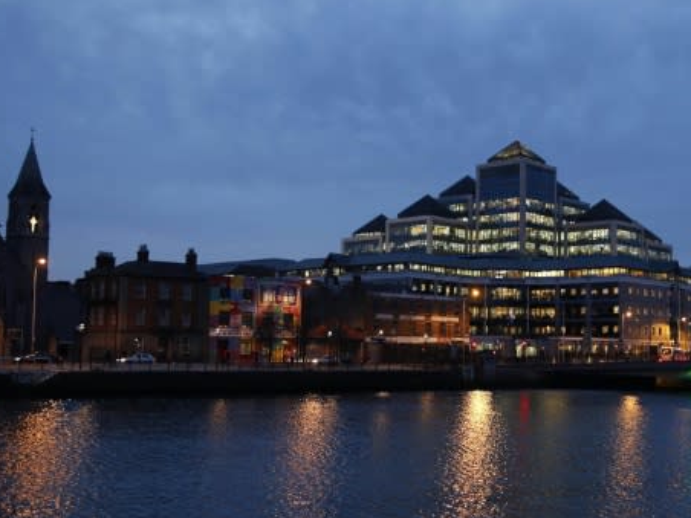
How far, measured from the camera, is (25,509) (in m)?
47.9

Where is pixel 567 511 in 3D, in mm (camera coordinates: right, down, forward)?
(10116, 11473, 49448)

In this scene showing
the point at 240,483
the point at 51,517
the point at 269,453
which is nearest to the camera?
the point at 51,517

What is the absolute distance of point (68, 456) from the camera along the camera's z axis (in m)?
63.0

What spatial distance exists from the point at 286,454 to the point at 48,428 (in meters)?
19.5

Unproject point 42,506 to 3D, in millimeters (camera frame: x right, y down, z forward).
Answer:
(-13238, 10825, 48646)

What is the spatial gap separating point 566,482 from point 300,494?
1473 centimetres

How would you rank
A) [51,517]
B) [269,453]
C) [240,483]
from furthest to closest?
[269,453] → [240,483] → [51,517]

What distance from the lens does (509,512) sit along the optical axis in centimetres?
4911

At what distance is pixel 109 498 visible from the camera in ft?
167

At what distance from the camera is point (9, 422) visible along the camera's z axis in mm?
79072

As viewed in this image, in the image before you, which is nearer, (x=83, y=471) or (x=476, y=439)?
(x=83, y=471)

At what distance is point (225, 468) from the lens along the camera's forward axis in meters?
60.4

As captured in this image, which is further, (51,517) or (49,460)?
(49,460)

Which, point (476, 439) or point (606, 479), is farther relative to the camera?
point (476, 439)

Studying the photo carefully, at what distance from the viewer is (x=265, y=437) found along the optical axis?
74.2 m

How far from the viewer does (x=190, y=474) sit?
58077 millimetres

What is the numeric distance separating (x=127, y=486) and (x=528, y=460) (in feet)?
81.1

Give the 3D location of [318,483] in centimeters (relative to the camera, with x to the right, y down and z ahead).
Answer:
(-134, 1144, 5594)

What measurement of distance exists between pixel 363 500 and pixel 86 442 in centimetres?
2445

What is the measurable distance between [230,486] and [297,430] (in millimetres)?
24781

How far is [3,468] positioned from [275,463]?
571 inches

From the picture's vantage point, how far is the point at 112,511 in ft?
158
